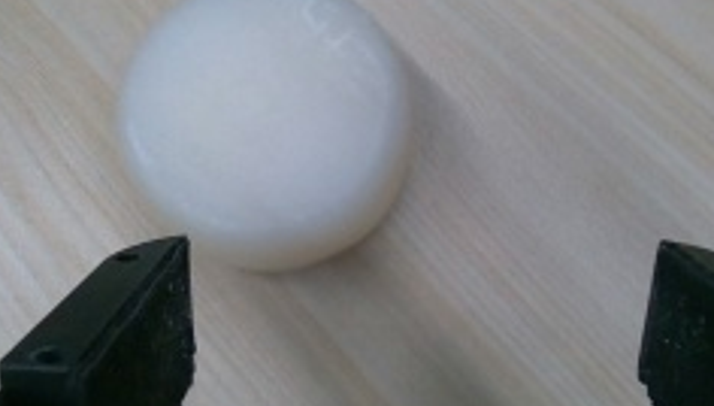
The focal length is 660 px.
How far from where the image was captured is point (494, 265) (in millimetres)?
168

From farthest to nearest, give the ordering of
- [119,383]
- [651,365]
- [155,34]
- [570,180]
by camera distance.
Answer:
[570,180]
[155,34]
[651,365]
[119,383]

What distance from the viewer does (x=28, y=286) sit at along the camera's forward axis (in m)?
0.17

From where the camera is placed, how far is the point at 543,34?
7.17 inches

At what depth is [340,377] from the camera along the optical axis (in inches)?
6.38

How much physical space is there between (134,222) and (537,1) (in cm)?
12.5

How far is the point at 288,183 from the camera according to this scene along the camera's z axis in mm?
135

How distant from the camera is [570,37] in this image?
0.596ft

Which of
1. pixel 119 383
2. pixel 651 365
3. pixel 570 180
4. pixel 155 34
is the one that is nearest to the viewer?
pixel 119 383

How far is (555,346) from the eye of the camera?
16.3 cm

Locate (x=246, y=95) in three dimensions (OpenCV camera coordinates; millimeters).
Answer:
(-23, -23, 139)

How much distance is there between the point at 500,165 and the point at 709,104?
0.06 metres

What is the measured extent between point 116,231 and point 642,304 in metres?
0.14

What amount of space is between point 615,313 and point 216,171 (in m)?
0.10

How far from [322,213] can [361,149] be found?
0.051 feet

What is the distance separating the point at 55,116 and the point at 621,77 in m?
0.15

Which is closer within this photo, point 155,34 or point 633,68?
point 155,34

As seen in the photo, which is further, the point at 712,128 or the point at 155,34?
the point at 712,128

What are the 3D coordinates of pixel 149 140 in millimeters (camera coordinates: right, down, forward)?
(-43, -13, 137)

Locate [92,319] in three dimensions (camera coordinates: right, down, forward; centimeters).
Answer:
(-3.0, 1.3, 7.3)

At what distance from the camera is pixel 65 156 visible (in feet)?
0.58

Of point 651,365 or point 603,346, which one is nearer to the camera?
point 651,365

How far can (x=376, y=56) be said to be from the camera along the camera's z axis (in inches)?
5.64
